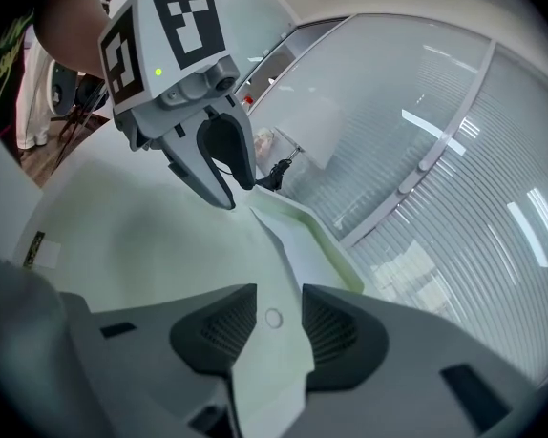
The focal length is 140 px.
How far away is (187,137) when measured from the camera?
9.7cm

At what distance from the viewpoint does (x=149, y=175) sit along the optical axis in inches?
7.41

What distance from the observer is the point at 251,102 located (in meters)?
0.389

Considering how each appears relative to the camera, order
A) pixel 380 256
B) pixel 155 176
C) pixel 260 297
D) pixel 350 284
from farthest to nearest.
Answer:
pixel 380 256 → pixel 350 284 → pixel 155 176 → pixel 260 297

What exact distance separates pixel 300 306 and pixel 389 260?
0.303 metres

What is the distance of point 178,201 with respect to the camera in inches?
7.84

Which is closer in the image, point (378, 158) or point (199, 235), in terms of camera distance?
point (199, 235)

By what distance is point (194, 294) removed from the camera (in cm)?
12.9

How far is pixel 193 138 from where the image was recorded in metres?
0.101

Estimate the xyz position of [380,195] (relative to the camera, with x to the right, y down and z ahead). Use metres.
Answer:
(0.313, -0.069, 0.364)

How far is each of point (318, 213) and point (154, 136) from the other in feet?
1.575

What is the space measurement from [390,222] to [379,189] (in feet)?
0.344

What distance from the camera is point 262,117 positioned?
79.2cm

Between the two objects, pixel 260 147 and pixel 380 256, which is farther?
pixel 260 147

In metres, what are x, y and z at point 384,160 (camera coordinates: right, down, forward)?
(0.341, -0.179, 0.361)

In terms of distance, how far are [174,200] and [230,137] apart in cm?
13.2

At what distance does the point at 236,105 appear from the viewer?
4.92 inches

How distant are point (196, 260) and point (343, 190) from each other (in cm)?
45.2

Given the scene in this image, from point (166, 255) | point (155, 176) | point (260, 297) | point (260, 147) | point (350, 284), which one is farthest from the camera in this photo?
point (260, 147)

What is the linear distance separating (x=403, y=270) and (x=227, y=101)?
0.498 m

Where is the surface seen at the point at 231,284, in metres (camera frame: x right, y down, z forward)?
(-0.052, 0.081, 0.165)

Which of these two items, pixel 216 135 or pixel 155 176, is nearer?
pixel 216 135

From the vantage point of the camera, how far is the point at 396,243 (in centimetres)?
31.8
